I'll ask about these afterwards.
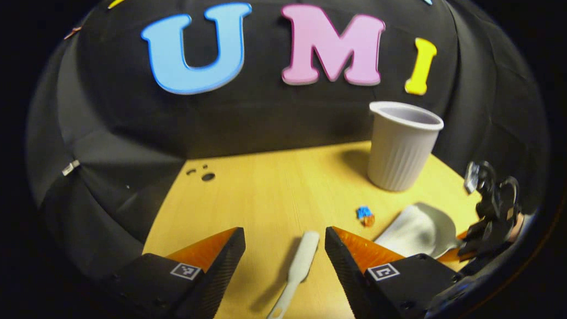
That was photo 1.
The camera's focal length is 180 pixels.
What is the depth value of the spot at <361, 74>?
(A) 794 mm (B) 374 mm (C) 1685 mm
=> (B)
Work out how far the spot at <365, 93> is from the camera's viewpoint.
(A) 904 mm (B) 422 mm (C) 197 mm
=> (B)
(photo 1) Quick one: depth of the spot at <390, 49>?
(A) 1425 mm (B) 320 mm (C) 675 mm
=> (B)
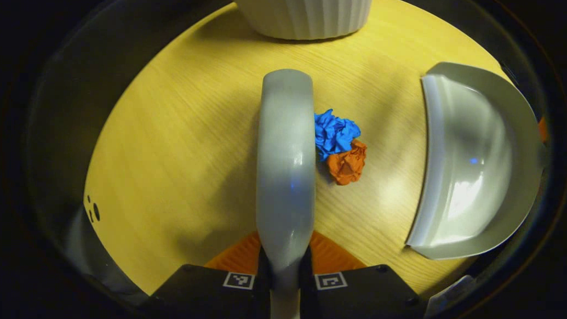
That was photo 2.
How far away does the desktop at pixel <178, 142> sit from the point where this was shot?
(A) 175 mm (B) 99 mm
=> (A)
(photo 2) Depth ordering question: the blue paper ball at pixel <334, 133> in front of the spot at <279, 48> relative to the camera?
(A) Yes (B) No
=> (A)
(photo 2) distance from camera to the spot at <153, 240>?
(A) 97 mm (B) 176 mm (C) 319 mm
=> (B)
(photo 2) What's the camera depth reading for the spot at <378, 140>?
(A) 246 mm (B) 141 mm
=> (B)
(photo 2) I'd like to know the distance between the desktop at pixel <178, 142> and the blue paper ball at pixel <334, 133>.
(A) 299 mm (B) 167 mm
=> (B)
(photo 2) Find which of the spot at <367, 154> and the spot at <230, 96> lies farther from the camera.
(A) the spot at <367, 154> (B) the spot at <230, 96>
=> (B)
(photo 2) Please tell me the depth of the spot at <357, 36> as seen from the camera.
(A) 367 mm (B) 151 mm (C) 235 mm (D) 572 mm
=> (B)
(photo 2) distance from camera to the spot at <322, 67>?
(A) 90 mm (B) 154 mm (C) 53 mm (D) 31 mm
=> (B)
